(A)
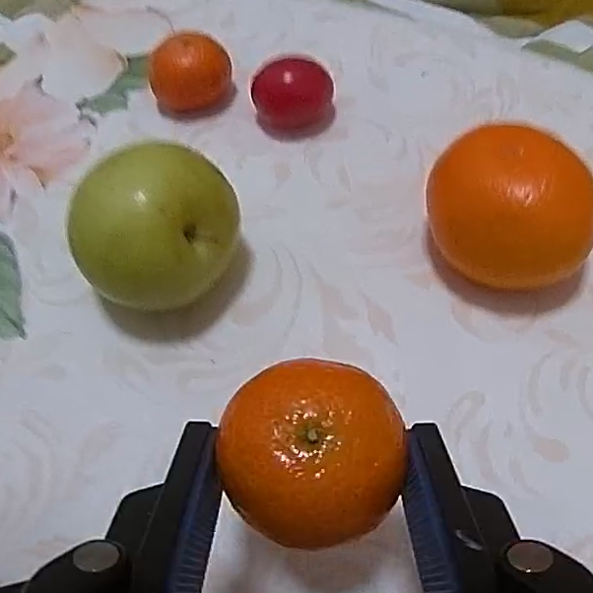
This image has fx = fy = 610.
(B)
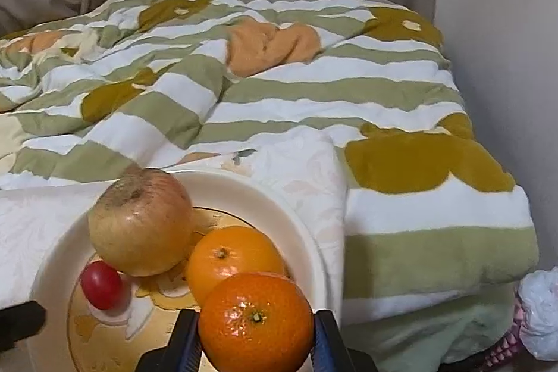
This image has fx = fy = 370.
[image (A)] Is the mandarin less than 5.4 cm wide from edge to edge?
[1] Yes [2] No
1
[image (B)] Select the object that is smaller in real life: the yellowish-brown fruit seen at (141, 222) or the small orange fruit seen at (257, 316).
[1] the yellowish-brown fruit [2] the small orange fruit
2
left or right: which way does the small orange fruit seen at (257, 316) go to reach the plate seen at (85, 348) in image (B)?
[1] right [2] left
2
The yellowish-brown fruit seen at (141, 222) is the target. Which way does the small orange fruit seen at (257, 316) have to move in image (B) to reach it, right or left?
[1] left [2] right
1
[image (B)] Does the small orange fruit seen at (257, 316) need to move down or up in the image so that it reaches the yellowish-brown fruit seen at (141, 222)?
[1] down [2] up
2
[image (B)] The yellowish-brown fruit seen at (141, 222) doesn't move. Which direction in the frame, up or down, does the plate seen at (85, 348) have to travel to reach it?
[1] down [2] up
2
